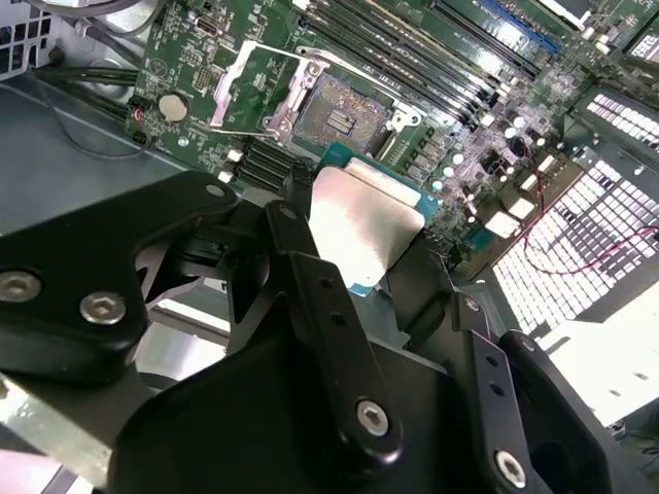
distance camera the spot at pixel [653, 380]
Options: 508 mm | 1049 mm
508 mm

distance camera the spot at pixel [391, 277]
Options: 77 mm | 157 mm | 319 mm | 38 mm
157 mm

distance camera the spot at pixel [466, 67]
Options: 164 mm | 478 mm | 280 mm | 817 mm
280 mm

distance camera the spot at pixel [268, 286]
Options: 136 mm | 92 mm | 297 mm | 201 mm
92 mm

distance camera the spot at pixel [160, 395]
Options: 33 mm | 60 mm
60 mm

